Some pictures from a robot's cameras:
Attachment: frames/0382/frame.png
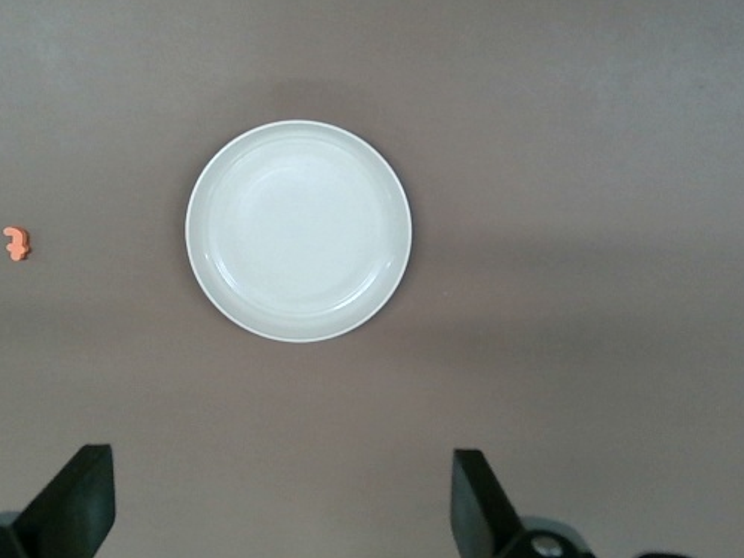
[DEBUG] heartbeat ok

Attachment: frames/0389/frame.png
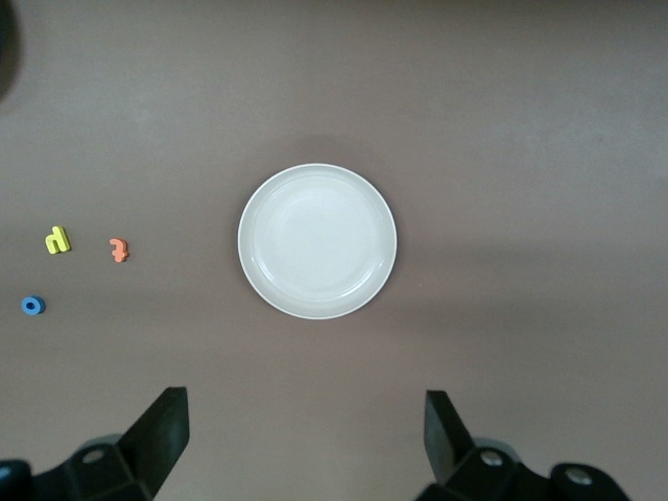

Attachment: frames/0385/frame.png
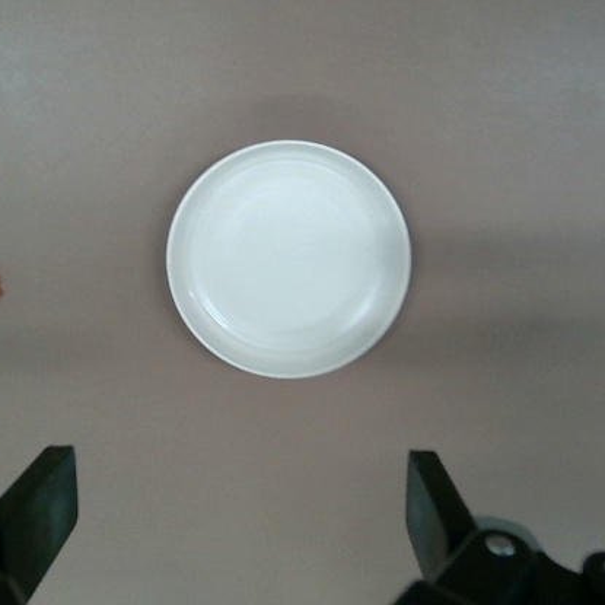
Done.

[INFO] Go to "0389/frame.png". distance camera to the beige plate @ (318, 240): 21 in.
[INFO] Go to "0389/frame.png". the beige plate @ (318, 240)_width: 8 in.
